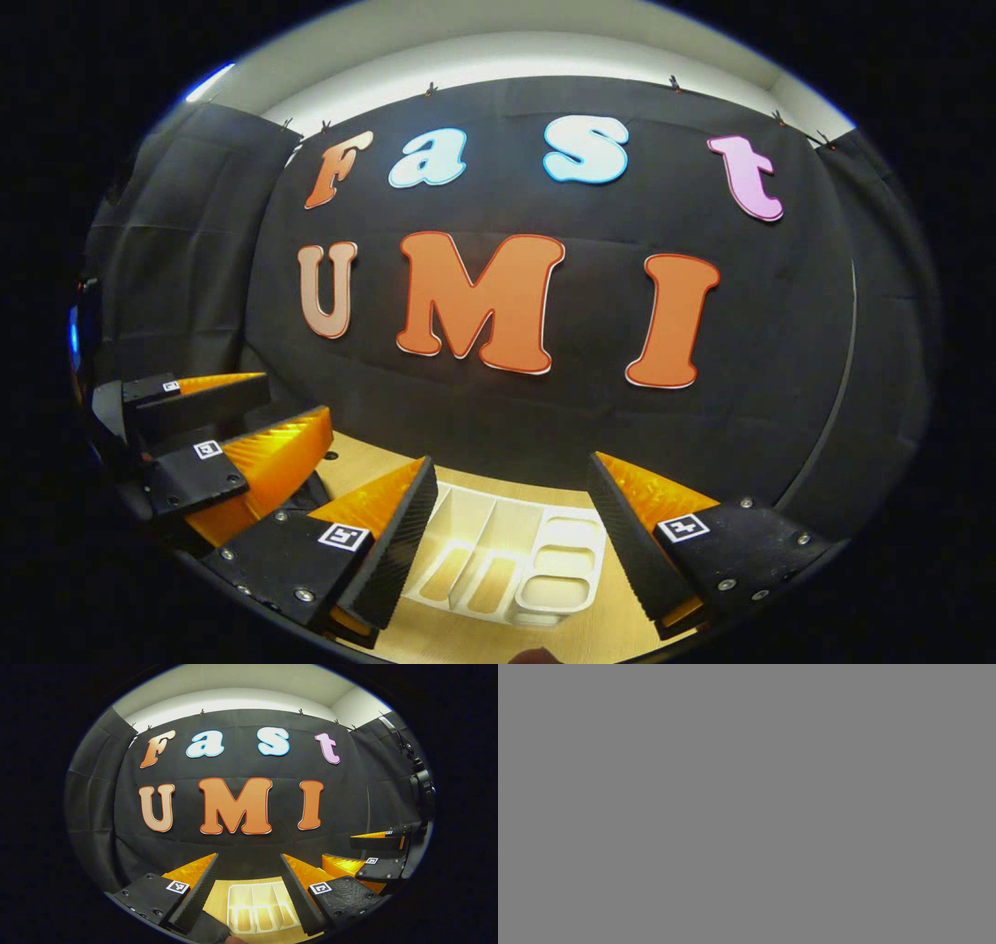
Operator: Need the farther of the pale wooden table @ (218, 897) and the white divided tray @ (255, 901) from the camera. Reply in plain English.
Robot: That's the pale wooden table.
Operator: How much distance lies between the white divided tray @ (255, 901) and the pale wooden table @ (218, 897), point to point? Reply in plain English.
Robot: They're about 25.9 centimeters apart.
Operator: If you stretched a string from the surface at (259, 768) straight to the surface at (261, 723), how long would it be? Reply in plain English.
Robot: My estimate is 36.1 centimeters.
Operator: Give an estimate of the distance between the surface at (186, 739) and the surface at (239, 767). Reply in plain English.
Robot: Close to 43.3 centimeters.
Operator: Give me the range from the camera to the surface at (216, 755). Reply in plain English.
Robot: Roughly 61.3 centimeters.
Operator: So how far is the surface at (297, 807) from the surface at (311, 751)? Reply in plain English.
Robot: It comes to 41.3 centimeters.
Operator: What distance is the surface at (259, 768) from the camera at? Reply in plain English.
Robot: Its depth is about 62.3 centimeters.
